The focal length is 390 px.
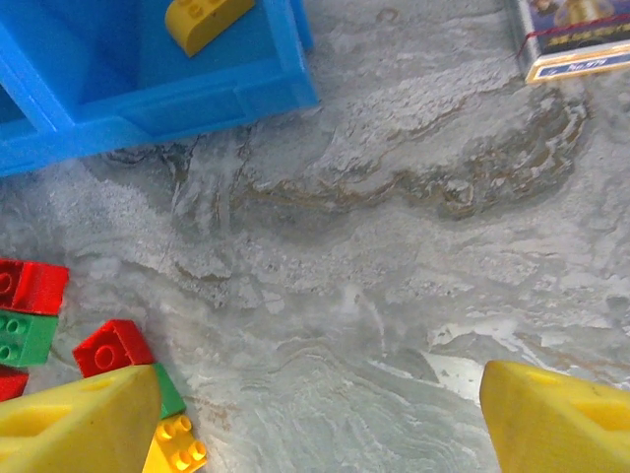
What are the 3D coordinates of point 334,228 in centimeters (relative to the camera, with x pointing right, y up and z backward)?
(1.1, 0.5, -23.4)

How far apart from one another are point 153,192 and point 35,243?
9.9 cm

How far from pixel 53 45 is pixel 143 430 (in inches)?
8.99

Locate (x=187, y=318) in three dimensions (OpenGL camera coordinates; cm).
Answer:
(-8.1, -5.1, -24.1)

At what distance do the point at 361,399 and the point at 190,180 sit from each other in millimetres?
178

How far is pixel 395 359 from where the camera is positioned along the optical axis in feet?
0.687

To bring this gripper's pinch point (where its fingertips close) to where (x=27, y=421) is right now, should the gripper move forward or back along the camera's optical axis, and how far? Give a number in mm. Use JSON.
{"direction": "back", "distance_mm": 22}

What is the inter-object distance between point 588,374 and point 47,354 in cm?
32.1

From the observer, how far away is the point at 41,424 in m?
0.072

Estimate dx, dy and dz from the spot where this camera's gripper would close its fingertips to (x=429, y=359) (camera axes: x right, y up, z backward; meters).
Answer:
(0.060, -0.030, -0.112)

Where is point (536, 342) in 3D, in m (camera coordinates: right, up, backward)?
(0.114, -0.054, -0.197)

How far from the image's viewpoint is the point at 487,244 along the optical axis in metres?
0.213

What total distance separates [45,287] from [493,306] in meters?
0.277

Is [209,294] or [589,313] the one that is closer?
[589,313]

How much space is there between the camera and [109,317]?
252mm

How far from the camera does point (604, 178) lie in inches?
8.20

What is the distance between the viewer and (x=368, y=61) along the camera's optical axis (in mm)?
257

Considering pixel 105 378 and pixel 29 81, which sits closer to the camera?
pixel 105 378

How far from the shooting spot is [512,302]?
8.02 inches

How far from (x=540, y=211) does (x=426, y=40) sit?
132 millimetres

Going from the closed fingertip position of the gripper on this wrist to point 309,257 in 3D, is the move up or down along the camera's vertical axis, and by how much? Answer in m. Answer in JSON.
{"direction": "up", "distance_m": 0.023}

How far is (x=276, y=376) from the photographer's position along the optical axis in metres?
0.221

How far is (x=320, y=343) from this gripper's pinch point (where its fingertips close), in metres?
0.129

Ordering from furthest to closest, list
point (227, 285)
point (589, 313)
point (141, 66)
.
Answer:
point (141, 66) > point (227, 285) > point (589, 313)

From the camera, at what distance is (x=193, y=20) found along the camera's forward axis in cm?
26.8

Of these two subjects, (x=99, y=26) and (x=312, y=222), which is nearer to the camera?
(x=312, y=222)

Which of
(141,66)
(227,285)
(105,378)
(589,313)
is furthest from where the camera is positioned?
(141,66)
